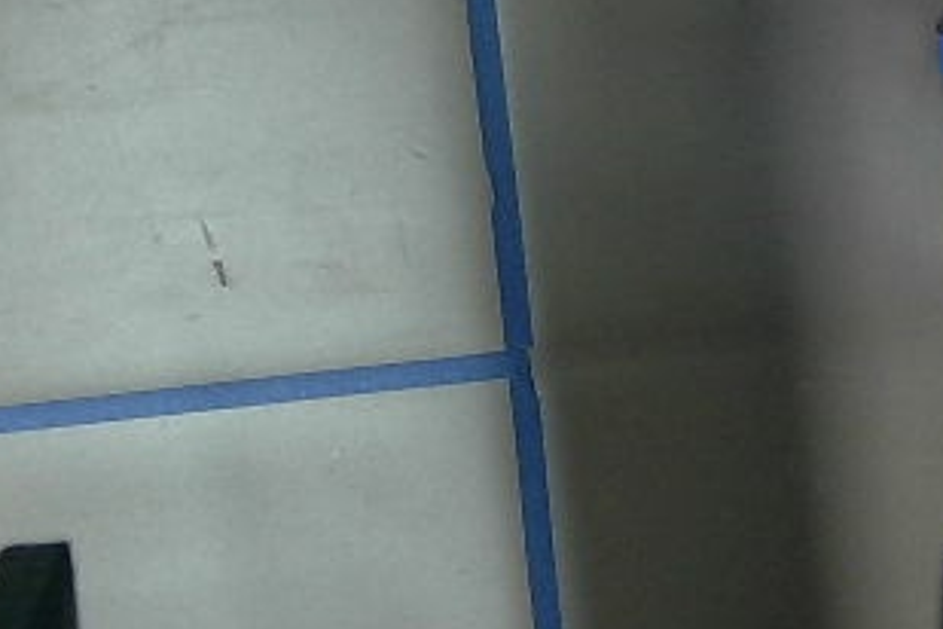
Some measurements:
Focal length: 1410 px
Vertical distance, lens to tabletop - 19 inches.
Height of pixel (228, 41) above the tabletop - 0 inches.
